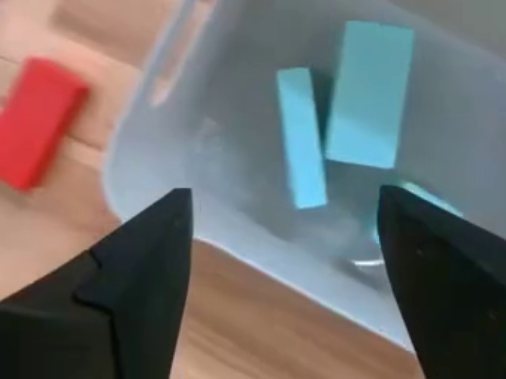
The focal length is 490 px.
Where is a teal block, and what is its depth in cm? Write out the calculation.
Pixel: (370, 91)
Endpoints: (358, 163), (380, 24)
Apparent size = sqrt((380 - 358)^2 + (163 - 24)^2) = 141 px
Physical size: about 6.0 cm
Distance from the camera = focal length * physical size / apparent size = 490 * 6.0 / 141 = 20.9 cm
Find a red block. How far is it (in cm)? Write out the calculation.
Pixel: (48, 93)
Endpoints: (0, 178), (62, 67)
Apparent size = sqrt((62 - 0)^2 + (178 - 67)^2) = 127 px
Physical size: about 6.3 cm
Distance from the camera = focal length * physical size / apparent size = 490 * 6.3 / 127 = 24.3 cm
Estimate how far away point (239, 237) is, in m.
0.218
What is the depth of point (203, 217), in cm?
23.8
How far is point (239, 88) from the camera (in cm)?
24.5
